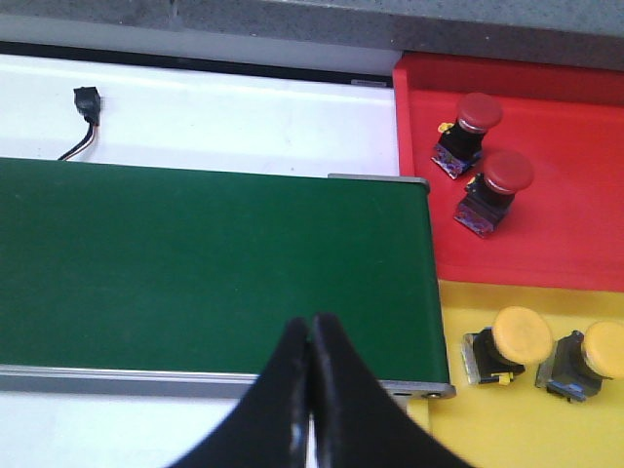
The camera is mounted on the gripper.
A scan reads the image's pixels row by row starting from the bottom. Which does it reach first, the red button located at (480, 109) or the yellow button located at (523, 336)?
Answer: the yellow button
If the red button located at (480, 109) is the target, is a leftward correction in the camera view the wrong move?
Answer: yes
